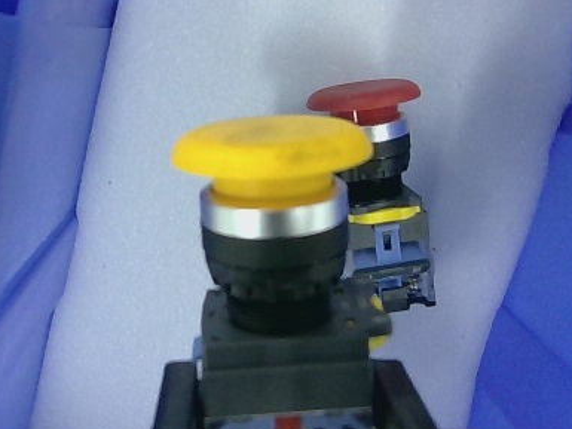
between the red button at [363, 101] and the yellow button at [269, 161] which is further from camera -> the red button
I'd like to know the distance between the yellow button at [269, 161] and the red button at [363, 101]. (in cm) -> 9.6 cm
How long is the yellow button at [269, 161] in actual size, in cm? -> 4.1 cm
